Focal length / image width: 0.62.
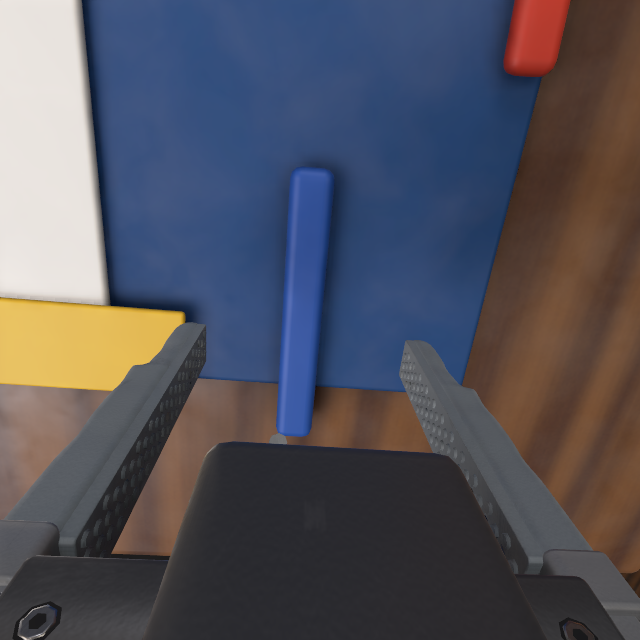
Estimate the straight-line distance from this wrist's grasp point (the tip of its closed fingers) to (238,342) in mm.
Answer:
69

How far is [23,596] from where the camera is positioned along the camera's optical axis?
0.165 ft

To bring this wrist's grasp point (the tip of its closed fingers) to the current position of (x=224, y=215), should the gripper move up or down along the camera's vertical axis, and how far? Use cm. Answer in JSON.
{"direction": "up", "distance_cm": 6.4}

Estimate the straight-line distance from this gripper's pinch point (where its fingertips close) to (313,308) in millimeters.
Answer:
43

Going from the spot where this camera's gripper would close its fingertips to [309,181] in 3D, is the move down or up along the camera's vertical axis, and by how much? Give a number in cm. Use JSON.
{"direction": "up", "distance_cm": 7.6}

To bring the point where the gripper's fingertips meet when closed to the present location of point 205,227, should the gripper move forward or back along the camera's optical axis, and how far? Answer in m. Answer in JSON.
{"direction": "forward", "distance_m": 0.033}

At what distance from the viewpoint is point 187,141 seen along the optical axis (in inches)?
7.35

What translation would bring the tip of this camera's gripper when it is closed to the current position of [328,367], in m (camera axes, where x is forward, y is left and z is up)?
(0.064, -0.011, -0.015)

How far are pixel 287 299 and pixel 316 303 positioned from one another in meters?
0.015

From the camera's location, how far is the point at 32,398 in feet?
0.794

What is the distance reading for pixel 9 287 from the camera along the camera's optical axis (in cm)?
20.3

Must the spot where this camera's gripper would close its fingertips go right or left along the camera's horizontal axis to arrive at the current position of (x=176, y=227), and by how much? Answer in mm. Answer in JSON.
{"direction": "left", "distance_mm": 65}

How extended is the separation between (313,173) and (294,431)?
14.1 centimetres

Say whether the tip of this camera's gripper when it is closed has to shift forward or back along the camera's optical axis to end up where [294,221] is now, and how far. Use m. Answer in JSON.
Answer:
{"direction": "forward", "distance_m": 0.023}

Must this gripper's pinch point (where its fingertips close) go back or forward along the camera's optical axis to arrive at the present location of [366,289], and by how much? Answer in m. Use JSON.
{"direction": "forward", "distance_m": 0.048}

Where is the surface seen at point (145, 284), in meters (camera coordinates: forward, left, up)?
(0.211, 0.091, 0.019)

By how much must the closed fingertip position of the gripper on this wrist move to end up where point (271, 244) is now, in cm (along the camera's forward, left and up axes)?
(3.7, 1.9, 5.1)

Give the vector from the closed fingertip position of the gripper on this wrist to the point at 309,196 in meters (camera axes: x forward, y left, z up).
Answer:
(0.019, -0.001, 0.070)

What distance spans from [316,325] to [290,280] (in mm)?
28

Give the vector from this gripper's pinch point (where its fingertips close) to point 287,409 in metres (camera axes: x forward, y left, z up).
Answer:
(0.061, 0.013, -0.038)
